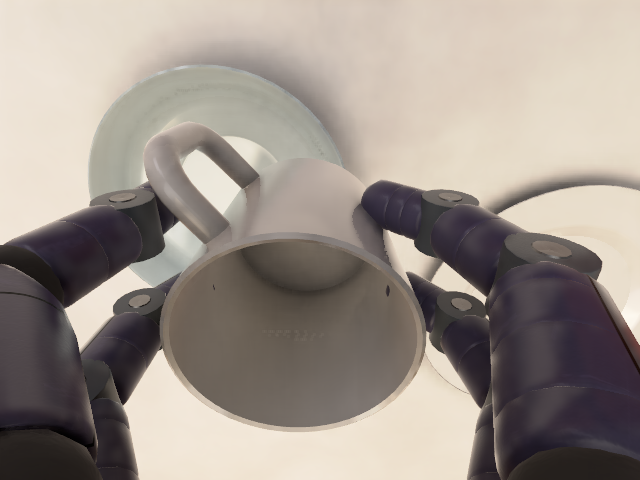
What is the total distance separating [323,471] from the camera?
22.59 inches

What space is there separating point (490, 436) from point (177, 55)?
1.143ft

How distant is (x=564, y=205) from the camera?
34.7 cm

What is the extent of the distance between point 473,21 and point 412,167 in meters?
0.131

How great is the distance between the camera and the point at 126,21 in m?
0.294

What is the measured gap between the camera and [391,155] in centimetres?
34.3

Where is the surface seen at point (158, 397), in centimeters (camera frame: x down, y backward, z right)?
(22.7, -49.7, -23.3)

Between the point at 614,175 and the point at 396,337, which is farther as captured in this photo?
the point at 614,175

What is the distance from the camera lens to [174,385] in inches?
19.14

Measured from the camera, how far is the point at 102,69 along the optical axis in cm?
31.0

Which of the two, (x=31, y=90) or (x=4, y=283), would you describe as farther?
(x=31, y=90)

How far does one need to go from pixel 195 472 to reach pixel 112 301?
0.353 metres

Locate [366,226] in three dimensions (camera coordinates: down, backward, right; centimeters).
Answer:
(-0.5, -11.9, 1.6)

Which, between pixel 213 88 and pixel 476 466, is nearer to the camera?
pixel 476 466

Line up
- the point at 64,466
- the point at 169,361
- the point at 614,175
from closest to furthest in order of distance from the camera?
the point at 64,466
the point at 169,361
the point at 614,175

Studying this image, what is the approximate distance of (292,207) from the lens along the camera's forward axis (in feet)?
0.375

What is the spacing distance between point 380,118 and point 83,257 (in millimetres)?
292

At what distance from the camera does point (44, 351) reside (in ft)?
0.181

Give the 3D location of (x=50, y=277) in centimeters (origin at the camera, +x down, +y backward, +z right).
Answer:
(0.9, -8.2, -6.4)

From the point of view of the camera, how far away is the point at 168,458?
1.837 ft

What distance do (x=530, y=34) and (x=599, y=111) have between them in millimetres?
103

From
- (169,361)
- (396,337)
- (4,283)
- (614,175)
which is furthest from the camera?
(614,175)

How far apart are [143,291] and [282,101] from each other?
196 mm
